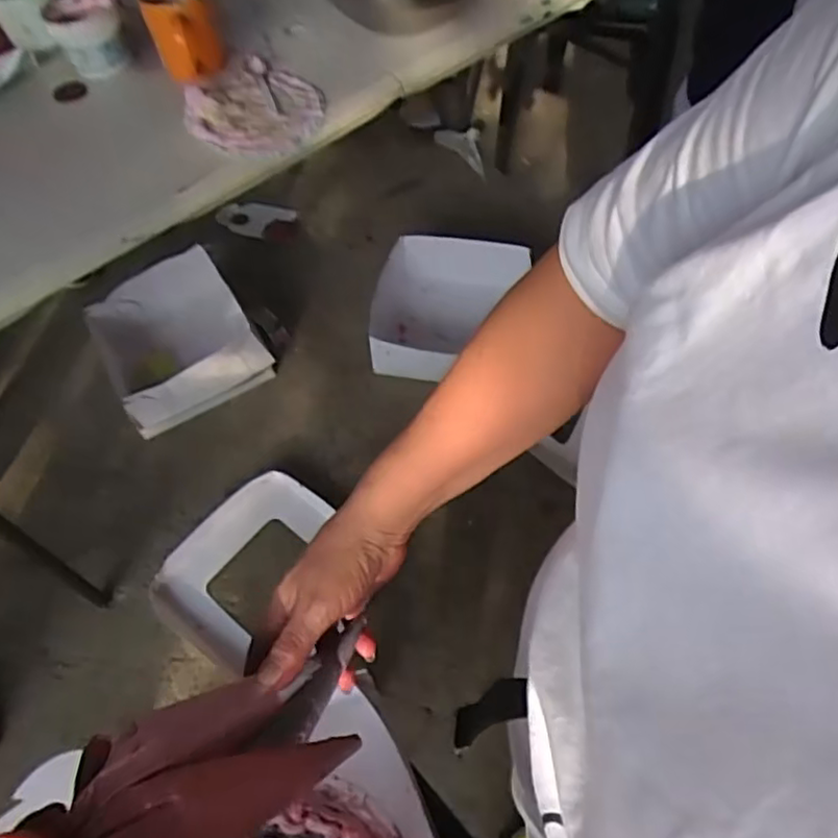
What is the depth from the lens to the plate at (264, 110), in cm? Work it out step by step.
Edge pixels: (184, 104), (327, 104)
Real size parallel to the image plane ≈ 17.0 cm
Apparent size = 327 − 184 = 143 px
Focal length ≈ 680 px
Depth = focal length × real size ÷ apparent size = 680 × 17.0 ÷ 143 = 80.8 cm
